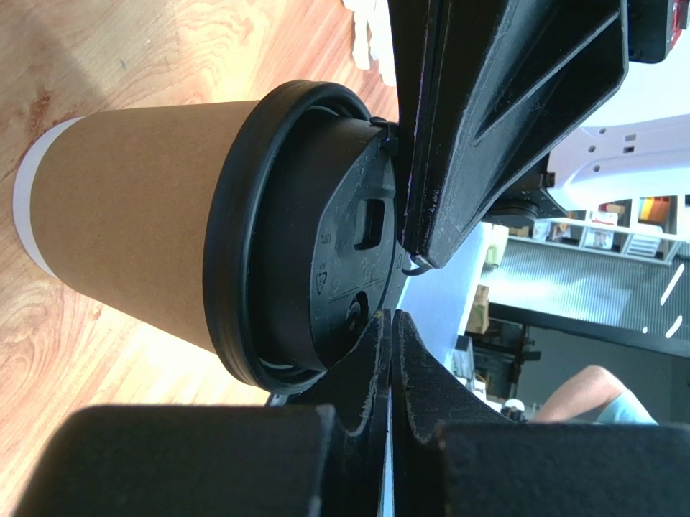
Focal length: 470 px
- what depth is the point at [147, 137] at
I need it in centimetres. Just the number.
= 12.7
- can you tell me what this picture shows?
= it's a close-up of a lidded paper cup by a wood-grain surface, with black robot parts around it and a room behind.
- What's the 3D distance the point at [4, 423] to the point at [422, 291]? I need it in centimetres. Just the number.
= 47.8
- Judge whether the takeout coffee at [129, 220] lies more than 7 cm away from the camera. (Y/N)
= Y
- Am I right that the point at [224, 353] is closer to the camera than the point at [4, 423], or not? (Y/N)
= Y
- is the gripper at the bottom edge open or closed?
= it looks closed, with its two fingers together.
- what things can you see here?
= there's a brown paper cup with a black lid, a wood-grain surface, black robot parts, and some shelves in the background.
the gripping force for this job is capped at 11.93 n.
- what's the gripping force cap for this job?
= 11.93 n
